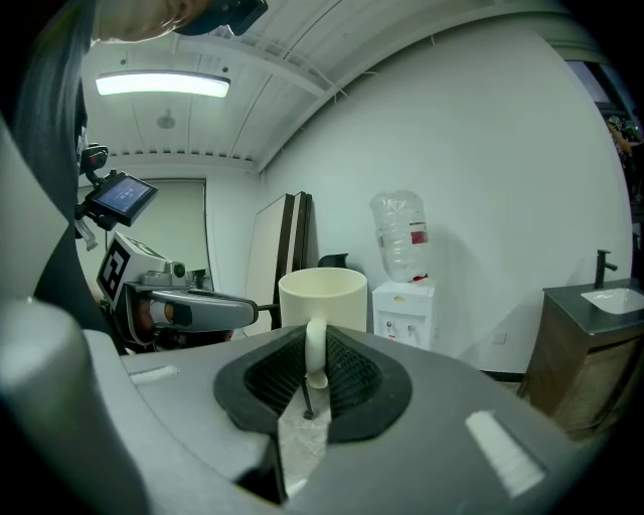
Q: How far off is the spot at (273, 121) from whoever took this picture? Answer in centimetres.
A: 154
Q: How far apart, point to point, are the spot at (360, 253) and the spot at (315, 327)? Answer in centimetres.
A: 123
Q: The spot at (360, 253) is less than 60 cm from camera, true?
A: No
